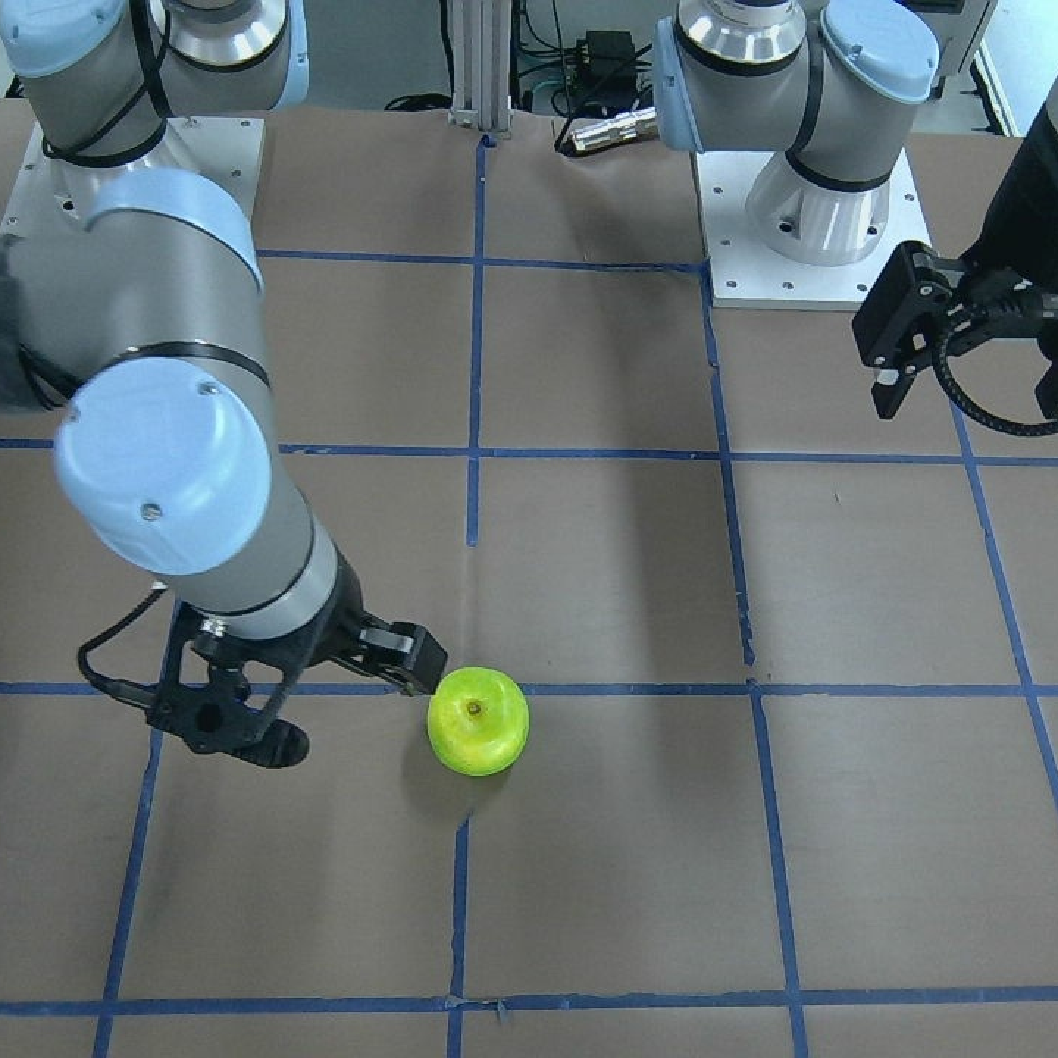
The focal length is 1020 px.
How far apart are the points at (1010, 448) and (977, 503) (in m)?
0.077
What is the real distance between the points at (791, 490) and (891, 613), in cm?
14.7
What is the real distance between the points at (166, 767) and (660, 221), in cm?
75.8
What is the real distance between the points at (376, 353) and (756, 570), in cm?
43.2
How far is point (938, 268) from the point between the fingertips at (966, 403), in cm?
11.6
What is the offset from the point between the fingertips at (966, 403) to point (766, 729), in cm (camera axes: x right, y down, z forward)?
-4.7, 23.2, 29.3
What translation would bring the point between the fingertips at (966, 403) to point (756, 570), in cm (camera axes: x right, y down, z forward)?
-4.1, 10.3, 36.5
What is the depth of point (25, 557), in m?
0.897
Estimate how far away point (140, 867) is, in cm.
76.7
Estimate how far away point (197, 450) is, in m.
0.392
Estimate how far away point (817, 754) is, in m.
0.838
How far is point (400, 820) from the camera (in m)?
0.800
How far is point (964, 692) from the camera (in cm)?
87.2
